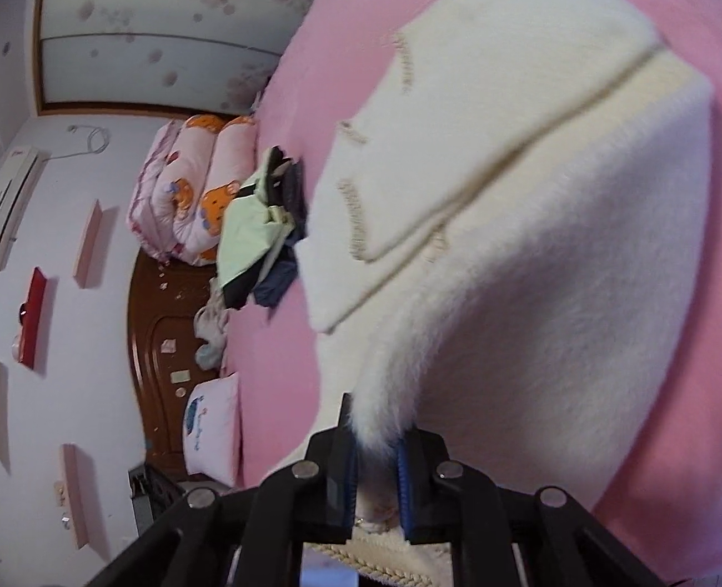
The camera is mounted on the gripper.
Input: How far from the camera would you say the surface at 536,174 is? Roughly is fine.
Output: 20 cm
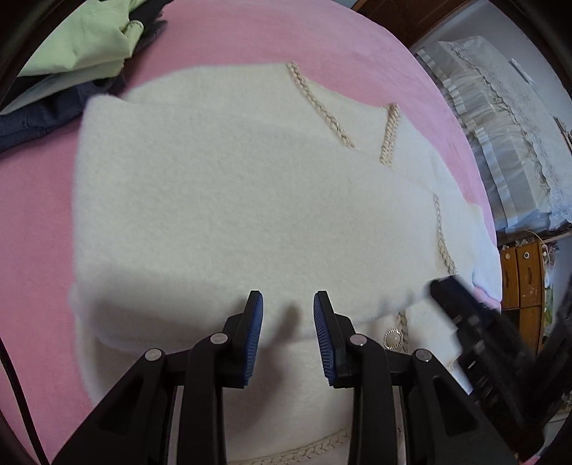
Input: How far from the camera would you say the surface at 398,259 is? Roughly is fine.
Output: 22 cm
